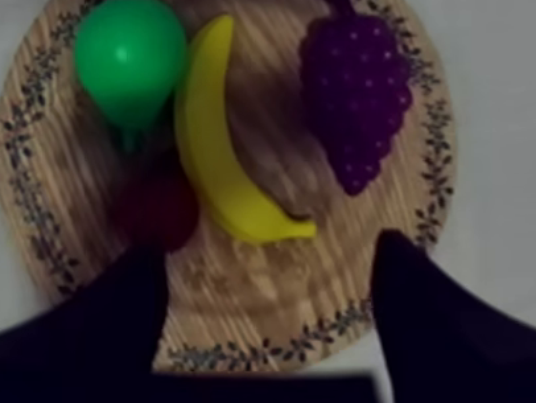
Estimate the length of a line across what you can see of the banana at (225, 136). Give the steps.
Physical size ≈ 12.2 cm
Opposite edges: (190, 48), (267, 241)
Size in pixels = sqrt((267 - 190)^2 + (241 - 48)^2) = 208 px
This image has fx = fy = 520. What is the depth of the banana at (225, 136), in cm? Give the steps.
Distance = focal length * physical size / size in pixels = 520 * 12.2 / 208 = 30.5 cm
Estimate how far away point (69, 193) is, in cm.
29.3
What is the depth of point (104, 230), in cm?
30.3
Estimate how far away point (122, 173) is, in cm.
30.5
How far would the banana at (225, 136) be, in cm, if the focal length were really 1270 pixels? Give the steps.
Distance = focal length * physical size / size in pixels = 1270 * 12.2 / 208 = 74.5 cm
